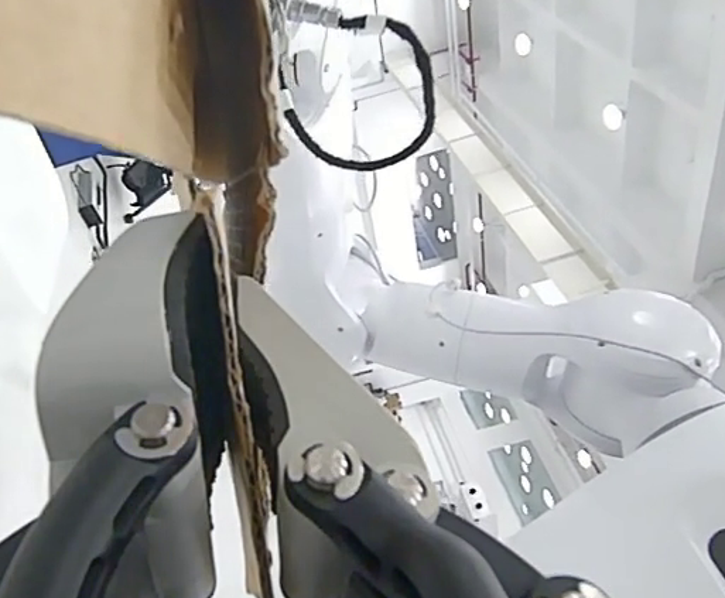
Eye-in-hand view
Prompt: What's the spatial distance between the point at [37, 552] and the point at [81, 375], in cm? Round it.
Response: Around 3 centimeters.

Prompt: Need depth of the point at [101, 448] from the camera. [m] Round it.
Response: Around 0.09 meters.

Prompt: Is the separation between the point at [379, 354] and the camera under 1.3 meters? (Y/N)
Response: Y.

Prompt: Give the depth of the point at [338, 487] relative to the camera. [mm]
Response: Around 88 millimeters.

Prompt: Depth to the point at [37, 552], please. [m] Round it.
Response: Around 0.07 meters.

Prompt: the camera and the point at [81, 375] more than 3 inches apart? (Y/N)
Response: Y.

